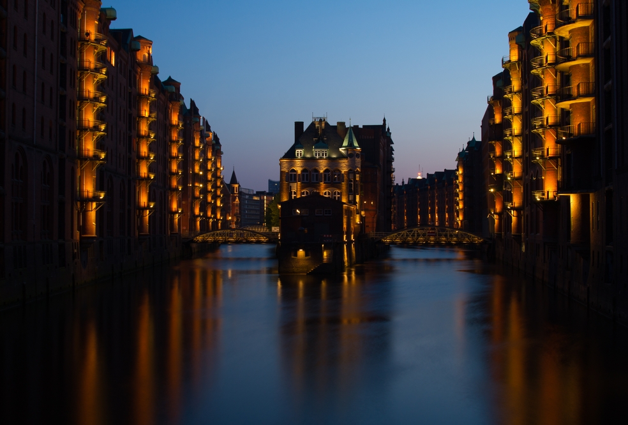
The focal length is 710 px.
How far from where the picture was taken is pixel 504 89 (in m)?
78.5

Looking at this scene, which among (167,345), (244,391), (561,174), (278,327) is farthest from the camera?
(561,174)

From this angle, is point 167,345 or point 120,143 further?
point 120,143

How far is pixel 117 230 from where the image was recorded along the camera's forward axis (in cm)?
7062

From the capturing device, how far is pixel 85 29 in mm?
56531

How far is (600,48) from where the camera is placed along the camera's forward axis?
39.2m

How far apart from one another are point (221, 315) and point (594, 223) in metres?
23.2

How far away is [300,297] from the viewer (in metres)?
54.4

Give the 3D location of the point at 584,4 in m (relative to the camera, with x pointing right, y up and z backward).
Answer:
(15.71, 12.11, -41.34)

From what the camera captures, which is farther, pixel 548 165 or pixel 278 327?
pixel 548 165

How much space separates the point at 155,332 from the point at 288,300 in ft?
51.7

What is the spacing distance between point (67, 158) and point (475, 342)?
110 feet

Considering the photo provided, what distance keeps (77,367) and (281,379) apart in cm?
858

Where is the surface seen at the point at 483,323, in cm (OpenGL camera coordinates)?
(997, -655, -4184)

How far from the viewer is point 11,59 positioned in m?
42.5

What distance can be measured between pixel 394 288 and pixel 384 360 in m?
31.3

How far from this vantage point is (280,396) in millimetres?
25312

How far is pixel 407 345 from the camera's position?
34.9m

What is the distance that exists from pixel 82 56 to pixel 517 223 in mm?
45057

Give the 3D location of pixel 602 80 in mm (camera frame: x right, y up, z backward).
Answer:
(15859, 7237, -39062)

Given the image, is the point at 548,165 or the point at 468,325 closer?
the point at 468,325

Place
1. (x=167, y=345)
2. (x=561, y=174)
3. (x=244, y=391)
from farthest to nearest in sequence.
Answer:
(x=561, y=174), (x=167, y=345), (x=244, y=391)

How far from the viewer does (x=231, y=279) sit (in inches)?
2793
